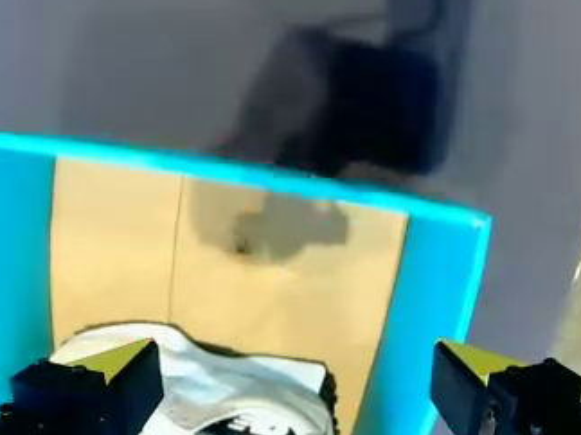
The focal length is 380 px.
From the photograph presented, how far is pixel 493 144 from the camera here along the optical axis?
338mm

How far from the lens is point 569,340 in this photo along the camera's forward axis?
1.214 m

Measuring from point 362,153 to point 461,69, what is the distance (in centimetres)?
13.5

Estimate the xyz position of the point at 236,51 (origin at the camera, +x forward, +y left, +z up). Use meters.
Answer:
(0.326, 0.051, 0.153)

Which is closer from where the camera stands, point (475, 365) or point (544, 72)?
point (475, 365)

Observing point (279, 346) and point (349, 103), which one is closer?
point (349, 103)

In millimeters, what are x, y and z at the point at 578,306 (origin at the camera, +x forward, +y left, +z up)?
(1191, -1161, -378)

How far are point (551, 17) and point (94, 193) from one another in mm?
536

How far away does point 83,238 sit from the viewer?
348 millimetres

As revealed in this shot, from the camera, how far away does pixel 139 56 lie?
0.326m

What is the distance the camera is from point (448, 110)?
0.334 metres

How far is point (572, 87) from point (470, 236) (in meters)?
0.287

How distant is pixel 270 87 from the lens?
1.087 ft

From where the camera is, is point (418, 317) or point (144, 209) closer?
point (418, 317)

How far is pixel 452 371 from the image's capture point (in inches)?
3.67

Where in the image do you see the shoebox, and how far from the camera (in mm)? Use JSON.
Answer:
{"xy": [441, 301], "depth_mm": 248}

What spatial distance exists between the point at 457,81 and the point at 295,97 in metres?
0.161

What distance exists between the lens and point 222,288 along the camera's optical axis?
35.5cm
